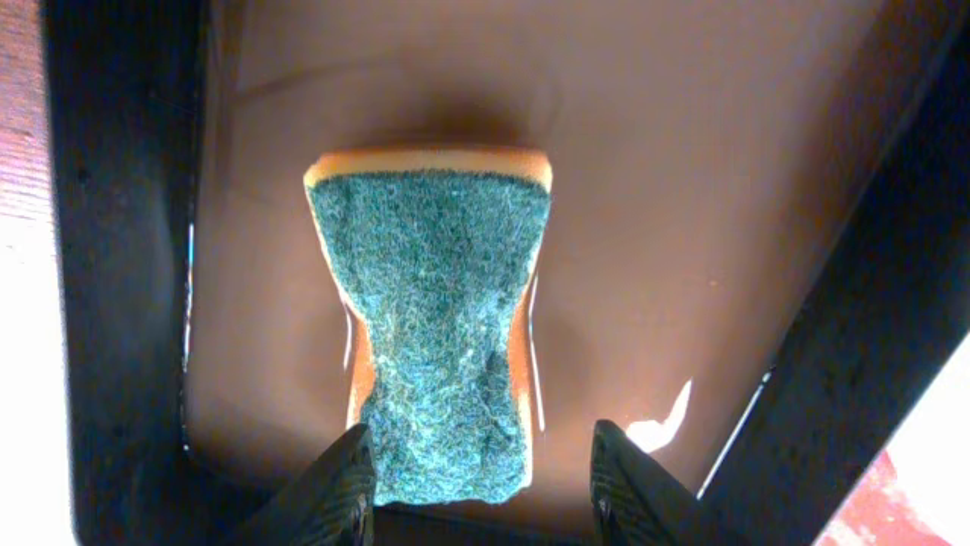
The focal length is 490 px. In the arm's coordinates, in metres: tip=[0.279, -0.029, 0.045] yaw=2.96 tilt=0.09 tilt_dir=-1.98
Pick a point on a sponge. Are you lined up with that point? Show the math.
Sponge: at (429, 214)
Going straight down, the gripper lands at: (480, 369)
Offset right in the picture ≈ -0.010 m
Offset up in the picture ≈ 0.040 m
Picture right, in the arm's axes = (cos(yaw), sin(yaw)) = (cos(2.96), sin(2.96)) = (-0.984, 0.181)
Picture up, in the arm's axes = (-sin(yaw), cos(yaw)) = (-0.181, -0.984)
Move = offset right × picture right + offset up × picture up = -0.010 × (-0.984, 0.181) + 0.040 × (-0.181, -0.984) = (0.003, -0.041) m
Target = tip + move = (0.279, -0.029) + (0.003, -0.041) = (0.282, -0.070) m
Distance to move = √(0.003² + (-0.041)²) = 0.041 m
Lined up (within 0.02 m)? 0.041 ≥ 0.02, so no
